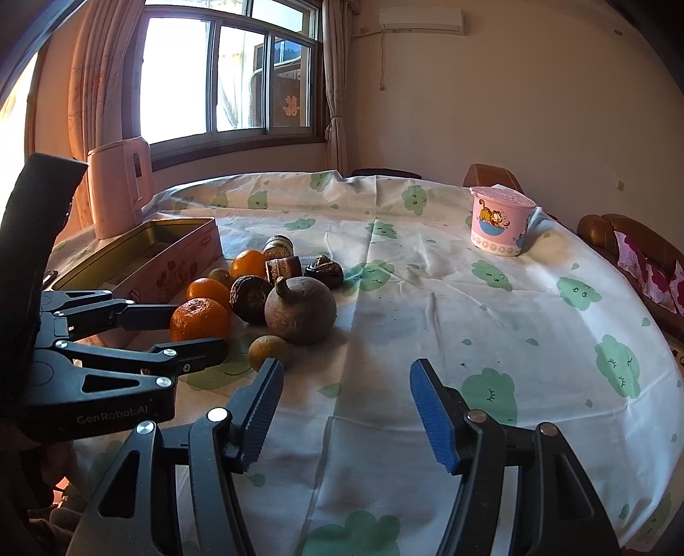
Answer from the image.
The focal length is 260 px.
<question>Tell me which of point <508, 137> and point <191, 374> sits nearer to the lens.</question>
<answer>Point <191, 374>.</answer>
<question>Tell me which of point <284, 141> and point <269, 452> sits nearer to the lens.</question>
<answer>Point <269, 452>.</answer>
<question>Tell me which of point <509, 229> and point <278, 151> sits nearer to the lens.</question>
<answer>Point <509, 229>.</answer>
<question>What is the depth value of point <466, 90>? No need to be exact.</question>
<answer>1.6 m.</answer>
